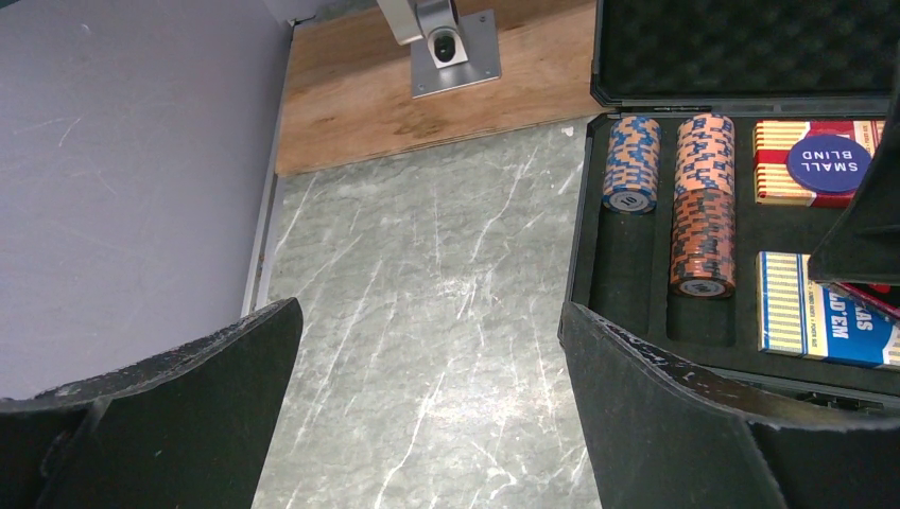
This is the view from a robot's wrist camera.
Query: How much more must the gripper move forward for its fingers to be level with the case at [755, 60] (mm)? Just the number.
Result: 262
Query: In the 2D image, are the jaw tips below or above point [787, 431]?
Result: above
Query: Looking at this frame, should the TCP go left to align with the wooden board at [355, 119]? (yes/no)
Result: yes
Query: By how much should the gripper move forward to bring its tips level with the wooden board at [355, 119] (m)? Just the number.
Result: 0.370
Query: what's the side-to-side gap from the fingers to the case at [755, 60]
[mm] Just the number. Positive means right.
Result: +241
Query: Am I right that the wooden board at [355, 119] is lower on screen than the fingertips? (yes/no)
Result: no
